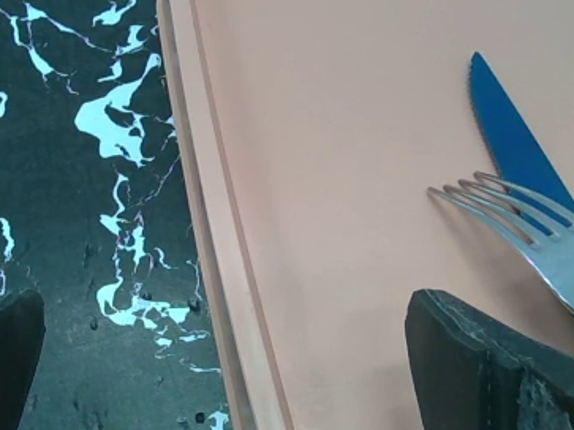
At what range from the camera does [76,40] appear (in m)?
0.265

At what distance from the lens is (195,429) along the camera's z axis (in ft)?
0.601

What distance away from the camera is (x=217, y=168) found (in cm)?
18.7

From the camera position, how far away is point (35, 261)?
20.8 cm

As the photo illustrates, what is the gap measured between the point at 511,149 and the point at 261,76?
9.3 centimetres

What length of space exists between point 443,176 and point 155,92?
0.118 meters

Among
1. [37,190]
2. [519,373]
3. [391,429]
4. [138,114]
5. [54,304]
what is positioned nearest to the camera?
[519,373]

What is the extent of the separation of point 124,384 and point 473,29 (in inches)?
7.55

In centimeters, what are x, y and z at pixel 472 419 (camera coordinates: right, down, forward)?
(3.2, 3.6, 10.9)

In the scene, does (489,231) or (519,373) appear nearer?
(519,373)

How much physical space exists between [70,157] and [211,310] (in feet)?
0.275

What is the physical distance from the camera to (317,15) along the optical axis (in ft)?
0.833

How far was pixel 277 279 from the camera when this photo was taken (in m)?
0.194

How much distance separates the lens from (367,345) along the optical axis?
0.612ft

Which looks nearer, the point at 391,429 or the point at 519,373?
the point at 519,373

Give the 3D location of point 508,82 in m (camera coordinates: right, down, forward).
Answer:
(0.085, -0.050, 0.243)

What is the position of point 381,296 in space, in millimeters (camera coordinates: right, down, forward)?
(29, 25, 194)

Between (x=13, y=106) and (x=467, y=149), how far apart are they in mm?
175

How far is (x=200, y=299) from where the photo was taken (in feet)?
0.674

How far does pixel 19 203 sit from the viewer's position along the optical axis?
22.0cm

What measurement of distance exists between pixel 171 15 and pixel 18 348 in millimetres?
135

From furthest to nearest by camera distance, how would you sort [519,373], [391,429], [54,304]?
[54,304]
[391,429]
[519,373]

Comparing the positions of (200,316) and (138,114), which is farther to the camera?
(138,114)
